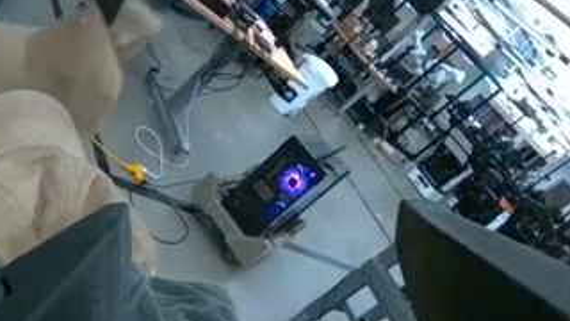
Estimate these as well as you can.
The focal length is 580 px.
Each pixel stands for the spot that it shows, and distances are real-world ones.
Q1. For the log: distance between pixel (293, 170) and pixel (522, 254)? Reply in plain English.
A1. In the real scene, pixel (293, 170) and pixel (522, 254) are separated by 2.708 meters, point to point.

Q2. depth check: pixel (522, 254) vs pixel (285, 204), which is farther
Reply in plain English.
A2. Between pixel (522, 254) and pixel (285, 204), the object deeper in the scene is pixel (285, 204).

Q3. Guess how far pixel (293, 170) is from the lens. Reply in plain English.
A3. Seen from the camera, pixel (293, 170) lies at a depth of 2.794 meters.

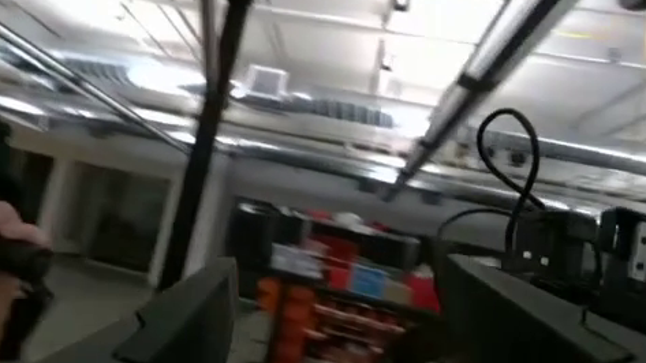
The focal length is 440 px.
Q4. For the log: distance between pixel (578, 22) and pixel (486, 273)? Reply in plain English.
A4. In the real scene, pixel (578, 22) and pixel (486, 273) are separated by 3.486 meters, point to point.

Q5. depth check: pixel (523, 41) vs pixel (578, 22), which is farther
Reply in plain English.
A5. Between pixel (523, 41) and pixel (578, 22), the object deeper in the scene is pixel (578, 22).

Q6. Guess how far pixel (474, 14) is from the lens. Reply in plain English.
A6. Seen from the camera, pixel (474, 14) lies at a depth of 2.898 meters.

